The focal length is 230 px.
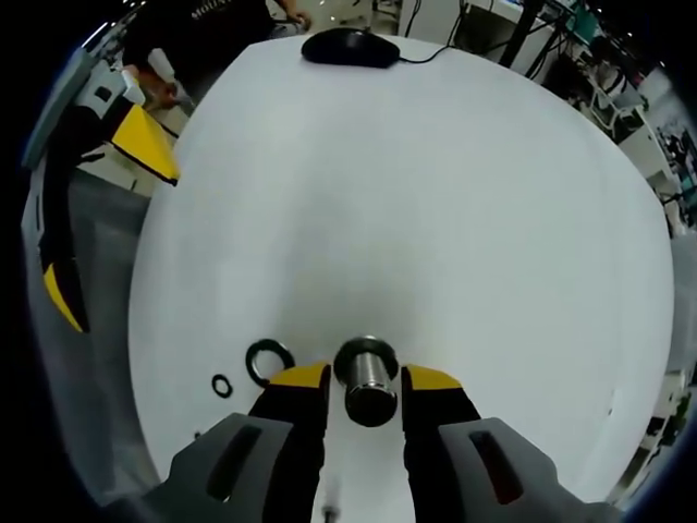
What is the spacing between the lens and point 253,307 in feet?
0.459

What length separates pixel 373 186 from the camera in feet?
0.502

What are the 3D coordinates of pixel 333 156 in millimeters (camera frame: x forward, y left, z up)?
(158, 17, 81)

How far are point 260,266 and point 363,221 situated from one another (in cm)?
7.4

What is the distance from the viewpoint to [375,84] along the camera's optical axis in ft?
0.569

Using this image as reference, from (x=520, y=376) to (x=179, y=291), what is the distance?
0.893 ft

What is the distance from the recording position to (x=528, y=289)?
140 millimetres

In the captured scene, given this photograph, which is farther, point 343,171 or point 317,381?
point 343,171

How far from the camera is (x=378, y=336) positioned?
0.137 metres

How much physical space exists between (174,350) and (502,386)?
25.4 centimetres

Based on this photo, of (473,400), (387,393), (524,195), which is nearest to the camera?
(387,393)

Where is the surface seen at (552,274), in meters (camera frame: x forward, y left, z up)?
(0.142, -0.164, -0.007)

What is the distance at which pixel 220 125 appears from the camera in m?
0.169

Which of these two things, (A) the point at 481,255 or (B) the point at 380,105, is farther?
(B) the point at 380,105

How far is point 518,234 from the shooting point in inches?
5.79

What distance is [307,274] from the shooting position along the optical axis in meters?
0.143

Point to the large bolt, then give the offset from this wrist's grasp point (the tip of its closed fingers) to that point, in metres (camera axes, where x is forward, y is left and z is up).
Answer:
(368, 381), offset (-0.050, 0.000, 0.020)
